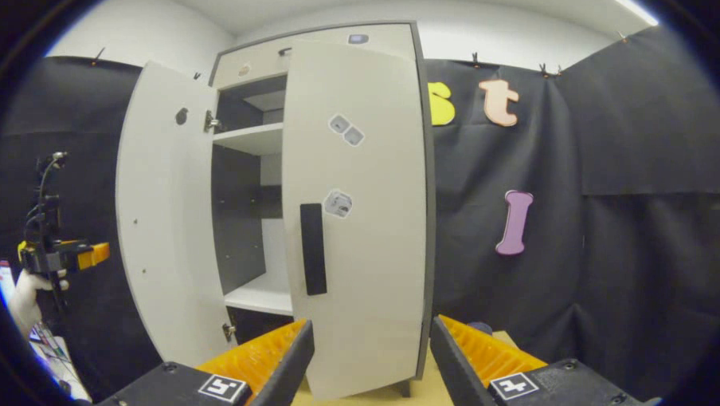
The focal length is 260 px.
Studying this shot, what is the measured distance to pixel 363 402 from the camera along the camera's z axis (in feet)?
1.643

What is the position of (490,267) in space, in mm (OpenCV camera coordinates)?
(513, 280, 876)

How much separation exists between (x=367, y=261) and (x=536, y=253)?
83.7 cm

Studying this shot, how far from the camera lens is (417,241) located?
0.439 meters

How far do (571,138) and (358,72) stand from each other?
1026 mm

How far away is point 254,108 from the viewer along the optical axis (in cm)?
67.9

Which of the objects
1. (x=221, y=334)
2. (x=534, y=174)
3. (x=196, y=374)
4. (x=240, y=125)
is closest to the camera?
(x=196, y=374)

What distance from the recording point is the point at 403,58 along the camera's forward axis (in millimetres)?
431

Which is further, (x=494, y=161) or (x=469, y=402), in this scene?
(x=494, y=161)

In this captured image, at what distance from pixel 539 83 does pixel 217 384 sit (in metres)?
1.411

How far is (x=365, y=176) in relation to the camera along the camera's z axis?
0.411 metres

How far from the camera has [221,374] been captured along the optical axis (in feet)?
0.230

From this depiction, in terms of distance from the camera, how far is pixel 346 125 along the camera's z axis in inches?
15.60

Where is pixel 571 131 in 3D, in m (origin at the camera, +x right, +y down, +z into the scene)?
(0.940, -0.395, 0.803)

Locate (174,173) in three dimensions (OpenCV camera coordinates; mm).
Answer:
(-352, -72, 388)

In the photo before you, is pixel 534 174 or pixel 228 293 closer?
pixel 228 293

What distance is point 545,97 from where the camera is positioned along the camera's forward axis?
85.1cm

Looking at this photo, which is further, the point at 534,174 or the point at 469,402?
the point at 534,174

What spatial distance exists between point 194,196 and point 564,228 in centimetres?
126.7

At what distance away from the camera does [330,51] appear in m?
0.379

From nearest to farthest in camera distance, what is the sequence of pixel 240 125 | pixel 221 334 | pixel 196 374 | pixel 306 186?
pixel 196 374
pixel 306 186
pixel 221 334
pixel 240 125

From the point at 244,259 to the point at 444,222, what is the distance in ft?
2.308

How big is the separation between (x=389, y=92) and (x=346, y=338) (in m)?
0.513
